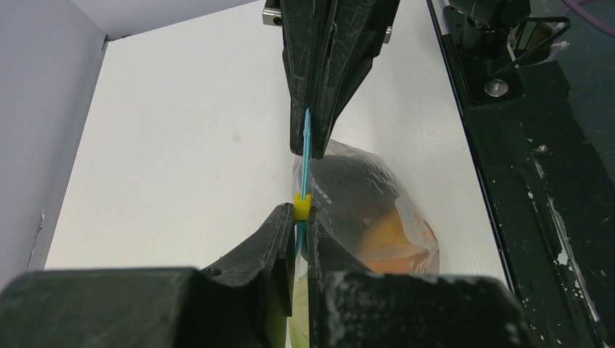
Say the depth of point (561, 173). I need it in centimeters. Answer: 38.6 cm.
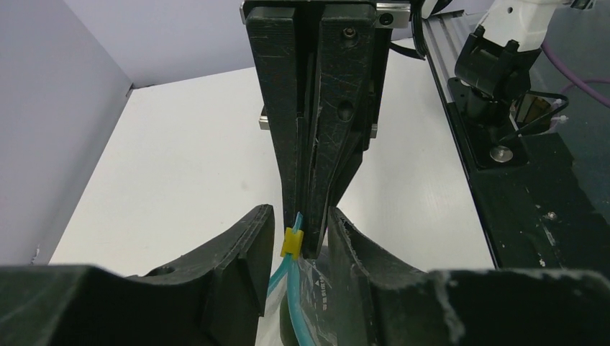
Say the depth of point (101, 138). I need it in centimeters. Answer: 71.7 cm.
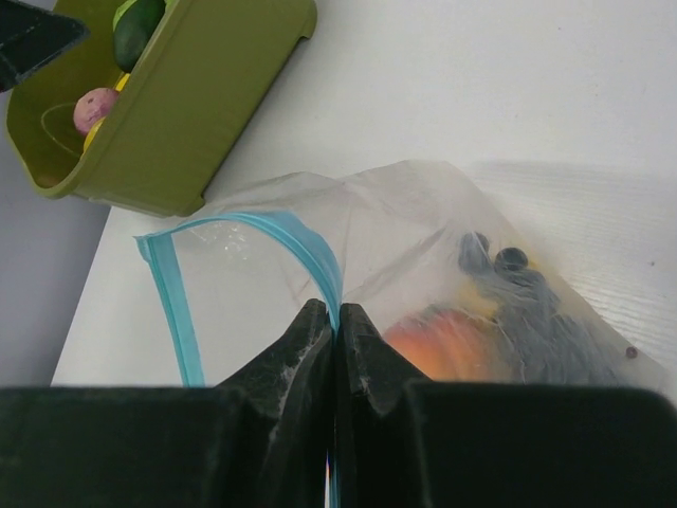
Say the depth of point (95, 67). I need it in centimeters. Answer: 63.5 cm.
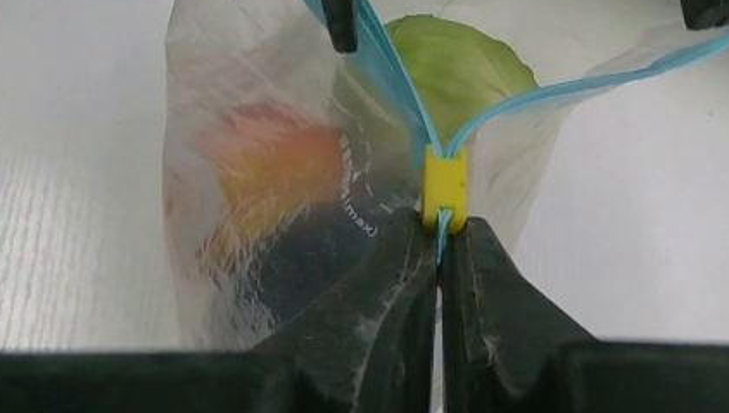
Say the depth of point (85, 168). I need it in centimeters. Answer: 40.5 cm.
